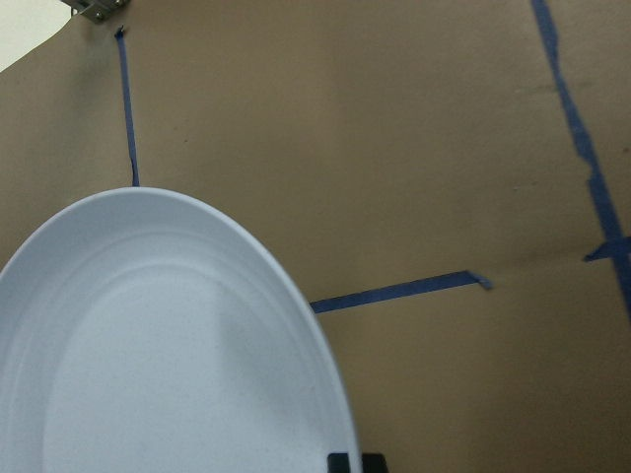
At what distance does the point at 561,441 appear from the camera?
28.5 cm

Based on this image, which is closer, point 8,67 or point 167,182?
point 167,182

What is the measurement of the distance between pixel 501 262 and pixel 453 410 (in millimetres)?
108

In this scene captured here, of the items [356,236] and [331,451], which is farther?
[356,236]

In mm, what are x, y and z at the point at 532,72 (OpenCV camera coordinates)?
(149, -112, 314)

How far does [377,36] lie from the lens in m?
0.370

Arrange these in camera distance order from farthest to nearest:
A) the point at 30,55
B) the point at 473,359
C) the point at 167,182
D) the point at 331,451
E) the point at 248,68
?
the point at 30,55 > the point at 167,182 > the point at 248,68 > the point at 473,359 > the point at 331,451

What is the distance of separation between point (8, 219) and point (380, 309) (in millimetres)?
508

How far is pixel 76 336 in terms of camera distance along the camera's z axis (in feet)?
0.679

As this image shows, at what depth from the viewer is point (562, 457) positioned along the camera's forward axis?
0.284 m

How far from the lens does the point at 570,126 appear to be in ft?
0.983

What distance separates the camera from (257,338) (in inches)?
6.98

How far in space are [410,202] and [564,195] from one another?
102mm

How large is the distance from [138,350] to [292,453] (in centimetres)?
8.0

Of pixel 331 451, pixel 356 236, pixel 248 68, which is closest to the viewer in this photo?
pixel 331 451

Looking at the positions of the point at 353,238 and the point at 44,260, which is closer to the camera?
the point at 44,260

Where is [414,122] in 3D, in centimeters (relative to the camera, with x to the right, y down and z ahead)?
(7.5, -8.6, 34.9)

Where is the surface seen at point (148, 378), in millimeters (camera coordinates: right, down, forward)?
(-71, 61, 193)

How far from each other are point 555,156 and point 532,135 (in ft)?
0.068

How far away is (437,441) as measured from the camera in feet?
1.048

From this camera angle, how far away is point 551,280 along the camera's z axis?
0.296 m

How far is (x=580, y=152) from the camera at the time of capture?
0.970 feet

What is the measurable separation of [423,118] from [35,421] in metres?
0.306
